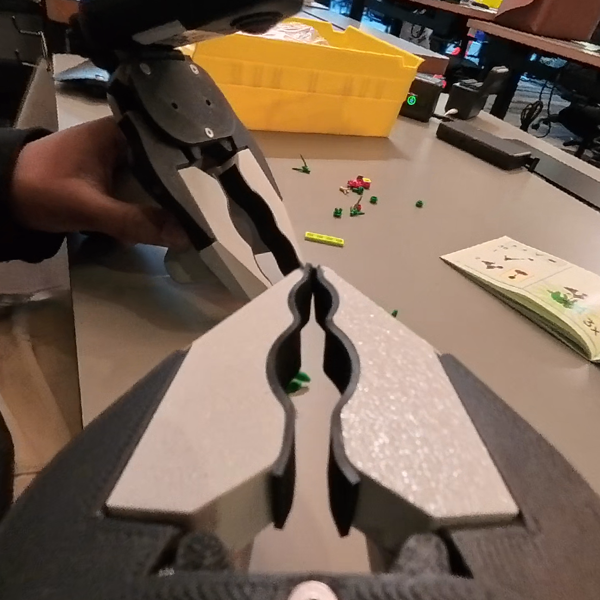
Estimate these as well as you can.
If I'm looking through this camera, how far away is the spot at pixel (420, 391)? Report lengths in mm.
84mm
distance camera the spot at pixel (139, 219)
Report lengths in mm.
249mm
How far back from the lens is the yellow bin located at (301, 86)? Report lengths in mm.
520mm
